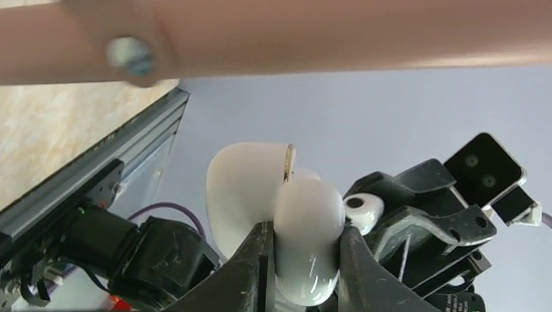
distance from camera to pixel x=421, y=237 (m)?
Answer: Roughly 0.217 metres from the viewpoint.
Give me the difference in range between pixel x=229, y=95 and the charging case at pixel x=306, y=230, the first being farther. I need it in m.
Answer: Close to 0.573 metres.
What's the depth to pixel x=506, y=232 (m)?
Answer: 0.692 metres from the camera.
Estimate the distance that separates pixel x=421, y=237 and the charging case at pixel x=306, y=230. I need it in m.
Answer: 0.113 metres or so.
